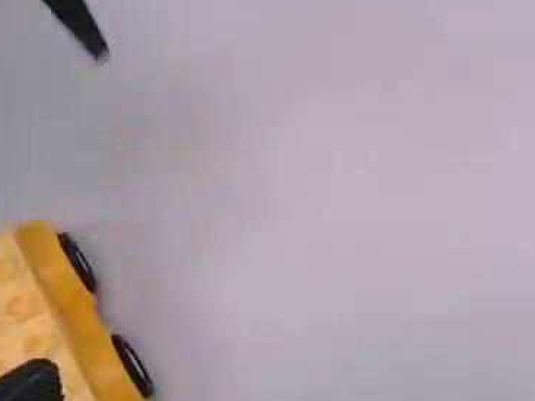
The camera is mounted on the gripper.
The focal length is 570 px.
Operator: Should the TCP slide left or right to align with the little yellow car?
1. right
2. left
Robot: 2
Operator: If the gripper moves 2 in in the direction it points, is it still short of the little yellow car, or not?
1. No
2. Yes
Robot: 2
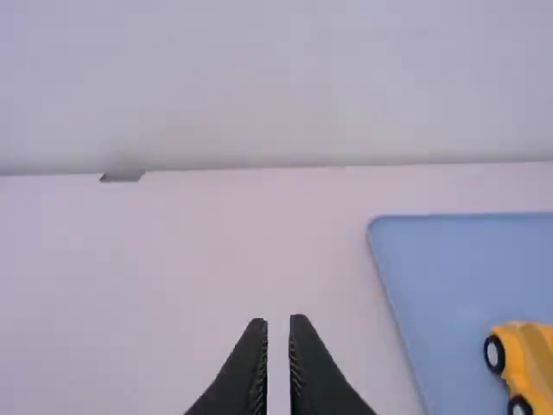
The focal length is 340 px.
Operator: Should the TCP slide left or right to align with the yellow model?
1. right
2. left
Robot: 1
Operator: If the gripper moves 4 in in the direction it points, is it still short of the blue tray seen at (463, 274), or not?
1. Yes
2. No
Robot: 1
